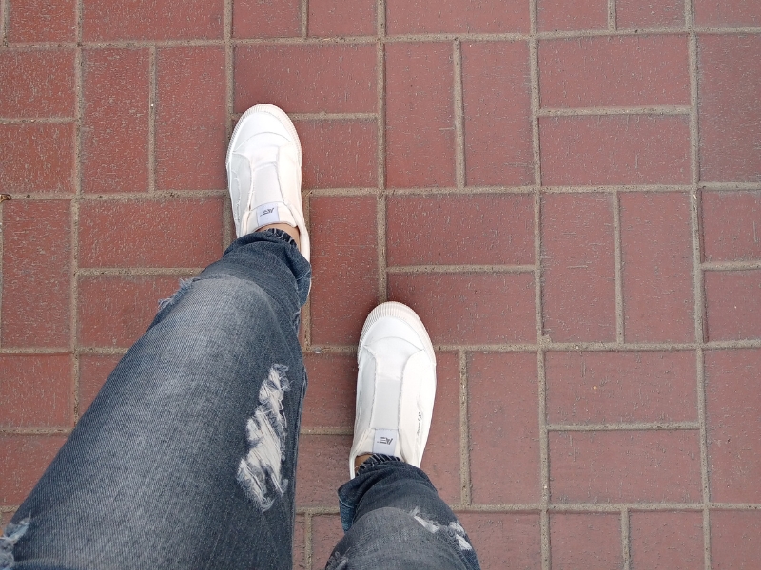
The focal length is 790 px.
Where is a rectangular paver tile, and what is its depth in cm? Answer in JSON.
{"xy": [619, 387], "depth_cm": 110.1}
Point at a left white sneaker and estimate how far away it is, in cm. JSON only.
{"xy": [266, 173], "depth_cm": 109.3}
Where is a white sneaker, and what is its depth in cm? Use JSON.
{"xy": [393, 386], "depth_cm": 111.2}
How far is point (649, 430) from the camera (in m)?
1.097
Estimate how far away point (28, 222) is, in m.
1.117
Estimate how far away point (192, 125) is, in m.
1.117
